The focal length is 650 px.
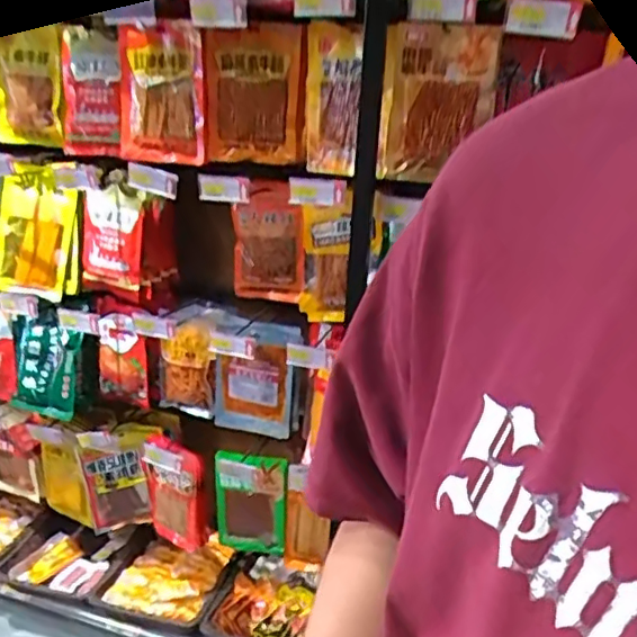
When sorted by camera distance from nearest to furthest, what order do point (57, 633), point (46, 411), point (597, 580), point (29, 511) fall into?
point (597, 580), point (46, 411), point (57, 633), point (29, 511)

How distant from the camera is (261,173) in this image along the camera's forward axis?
1.21m

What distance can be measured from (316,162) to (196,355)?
19.07 inches

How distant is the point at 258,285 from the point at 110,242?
12.85 inches

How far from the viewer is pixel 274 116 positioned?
124.2cm

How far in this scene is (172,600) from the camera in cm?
156.8

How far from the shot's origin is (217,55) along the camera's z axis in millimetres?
1190

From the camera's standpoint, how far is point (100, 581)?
159.8 centimetres

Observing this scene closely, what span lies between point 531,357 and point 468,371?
1.41 inches

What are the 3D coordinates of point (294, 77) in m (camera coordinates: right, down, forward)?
(-0.046, -0.453, 1.227)

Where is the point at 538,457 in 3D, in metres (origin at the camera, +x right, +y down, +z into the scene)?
(0.082, 0.052, 0.242)

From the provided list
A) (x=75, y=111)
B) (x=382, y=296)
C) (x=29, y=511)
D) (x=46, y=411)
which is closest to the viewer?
(x=382, y=296)

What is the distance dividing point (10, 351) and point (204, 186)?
685 mm

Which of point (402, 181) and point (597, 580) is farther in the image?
point (402, 181)

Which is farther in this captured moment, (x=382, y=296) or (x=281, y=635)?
(x=281, y=635)

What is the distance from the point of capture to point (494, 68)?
3.548 ft

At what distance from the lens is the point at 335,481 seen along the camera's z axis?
0.40m

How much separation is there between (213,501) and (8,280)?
2.265ft

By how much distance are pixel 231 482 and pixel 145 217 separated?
2.023 feet

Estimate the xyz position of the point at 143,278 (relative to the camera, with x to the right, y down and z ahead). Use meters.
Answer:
(-0.377, -0.086, 1.390)

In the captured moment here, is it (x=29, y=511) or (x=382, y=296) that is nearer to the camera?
(x=382, y=296)

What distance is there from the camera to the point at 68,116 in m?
1.29

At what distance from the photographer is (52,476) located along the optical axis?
5.072 feet
